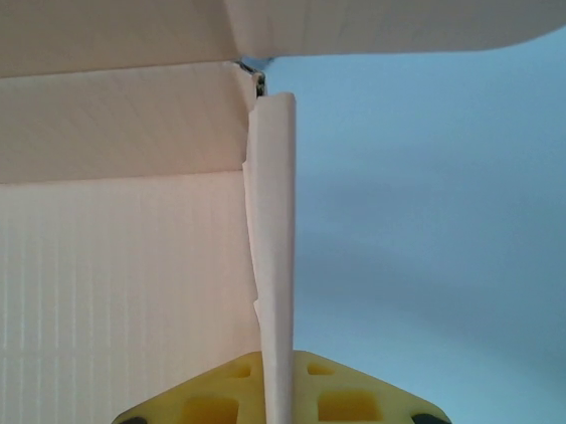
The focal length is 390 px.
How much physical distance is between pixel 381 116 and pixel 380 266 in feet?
0.66

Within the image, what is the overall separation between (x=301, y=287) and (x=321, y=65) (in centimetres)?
38.0

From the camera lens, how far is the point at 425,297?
0.965ft

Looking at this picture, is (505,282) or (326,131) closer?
(505,282)

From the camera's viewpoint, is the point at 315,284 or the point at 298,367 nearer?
the point at 298,367

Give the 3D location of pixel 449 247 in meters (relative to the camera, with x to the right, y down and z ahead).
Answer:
(0.130, 0.028, 0.309)

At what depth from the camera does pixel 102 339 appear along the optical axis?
14.8 cm

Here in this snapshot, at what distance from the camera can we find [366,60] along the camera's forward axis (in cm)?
54.4

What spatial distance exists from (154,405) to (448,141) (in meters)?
0.37

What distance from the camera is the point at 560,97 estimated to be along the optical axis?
342mm

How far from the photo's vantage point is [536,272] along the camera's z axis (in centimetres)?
26.5

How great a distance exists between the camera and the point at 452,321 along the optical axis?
0.897 ft

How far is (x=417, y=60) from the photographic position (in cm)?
48.1

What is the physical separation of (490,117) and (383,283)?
19.1cm

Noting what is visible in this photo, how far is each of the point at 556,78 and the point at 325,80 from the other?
0.29 m

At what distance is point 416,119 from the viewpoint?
0.42 m

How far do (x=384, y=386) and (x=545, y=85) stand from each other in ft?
1.27

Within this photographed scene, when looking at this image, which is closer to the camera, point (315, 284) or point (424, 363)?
point (424, 363)

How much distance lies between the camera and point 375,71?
51.4cm

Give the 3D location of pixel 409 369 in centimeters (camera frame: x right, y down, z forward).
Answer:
(8.7, 10.8, 26.8)

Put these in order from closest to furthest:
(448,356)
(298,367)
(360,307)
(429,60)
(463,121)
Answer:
(298,367) → (448,356) → (360,307) → (463,121) → (429,60)

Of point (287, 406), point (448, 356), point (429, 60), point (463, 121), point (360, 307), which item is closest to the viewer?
point (287, 406)

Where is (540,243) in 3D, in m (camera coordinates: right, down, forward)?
(0.179, 0.022, 0.276)
